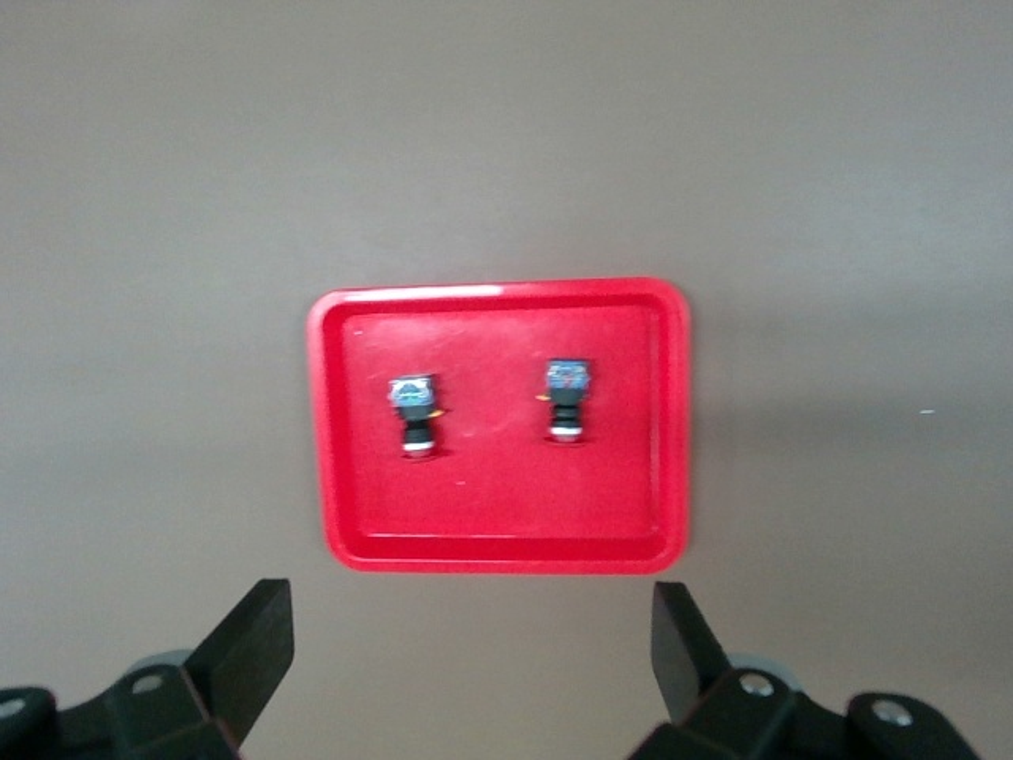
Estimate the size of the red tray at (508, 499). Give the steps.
True span: about 33.5 cm
Opposite edges: (315, 425), (687, 425)
Span in the image = 687 - 315 = 372 px
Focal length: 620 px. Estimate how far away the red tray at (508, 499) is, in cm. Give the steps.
Depth = focal length * true span / span in the image = 620 * 33.5 / 372 = 55.8 cm
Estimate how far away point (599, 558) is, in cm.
56.4
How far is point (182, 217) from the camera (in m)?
0.575
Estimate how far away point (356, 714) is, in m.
0.637
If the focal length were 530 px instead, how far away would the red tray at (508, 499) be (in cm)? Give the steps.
Depth = focal length * true span / span in the image = 530 * 33.5 / 372 = 47.7 cm
